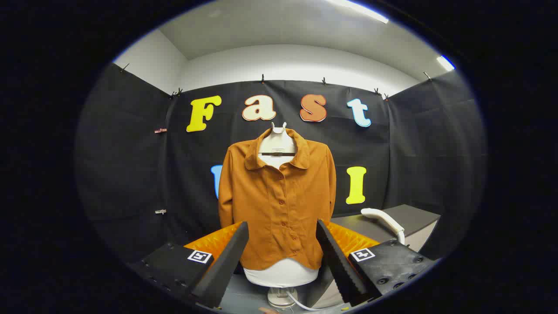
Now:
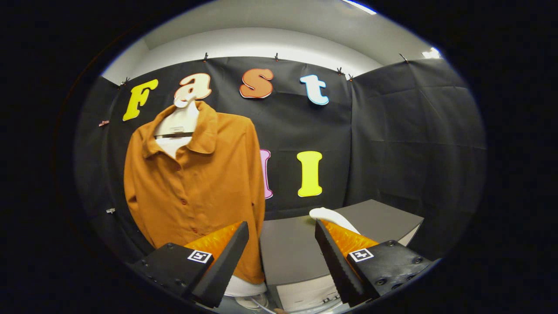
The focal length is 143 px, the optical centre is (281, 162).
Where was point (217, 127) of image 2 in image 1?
[309, 150]
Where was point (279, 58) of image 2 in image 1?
[326, 82]
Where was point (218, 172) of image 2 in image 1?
[310, 181]
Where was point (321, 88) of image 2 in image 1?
[364, 111]
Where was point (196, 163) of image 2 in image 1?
[294, 175]
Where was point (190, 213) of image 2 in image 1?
[284, 210]
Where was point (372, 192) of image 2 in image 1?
[405, 200]
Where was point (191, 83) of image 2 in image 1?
[256, 104]
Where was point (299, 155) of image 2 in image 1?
[348, 170]
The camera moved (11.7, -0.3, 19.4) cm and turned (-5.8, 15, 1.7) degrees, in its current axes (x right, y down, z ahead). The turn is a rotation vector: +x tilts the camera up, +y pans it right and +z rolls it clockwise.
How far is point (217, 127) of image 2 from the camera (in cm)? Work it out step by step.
Same point in image 1: (309, 150)
Lens distortion: too large to triangulate
Depth ≈ 31.5 cm
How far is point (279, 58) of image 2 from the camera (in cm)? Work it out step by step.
Same point in image 1: (326, 82)
Lens distortion: too large to triangulate
Depth ≈ 78.8 cm
